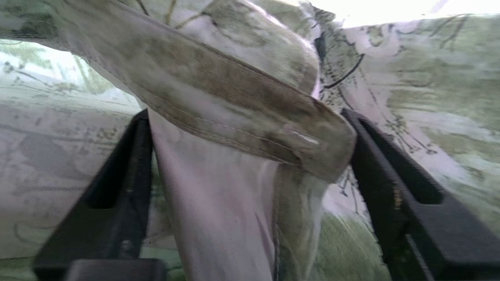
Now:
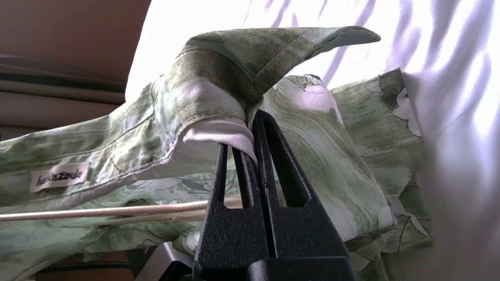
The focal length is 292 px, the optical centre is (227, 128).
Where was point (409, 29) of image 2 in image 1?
out of view
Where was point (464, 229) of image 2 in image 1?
out of view
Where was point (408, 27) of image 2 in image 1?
out of view
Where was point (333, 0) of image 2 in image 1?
out of view
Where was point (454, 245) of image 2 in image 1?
out of view
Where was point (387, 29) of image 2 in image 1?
out of view
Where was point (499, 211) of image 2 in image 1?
out of view
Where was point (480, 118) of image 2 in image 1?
out of view
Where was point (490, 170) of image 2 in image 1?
out of view
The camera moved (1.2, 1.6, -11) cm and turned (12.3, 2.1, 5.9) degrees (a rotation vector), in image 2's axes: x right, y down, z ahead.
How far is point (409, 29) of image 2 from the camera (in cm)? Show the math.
Same point in image 1: out of view, so can't triangulate
Depth ≈ 26.6 cm
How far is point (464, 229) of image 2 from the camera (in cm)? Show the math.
Same point in image 1: out of view, so can't triangulate
Depth ≈ 22.3 cm
